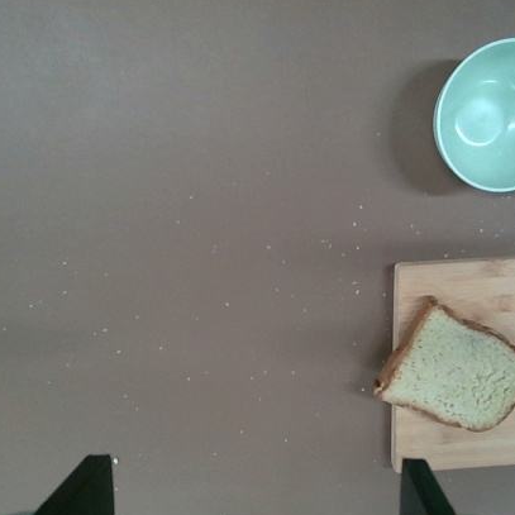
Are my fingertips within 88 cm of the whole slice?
Yes.
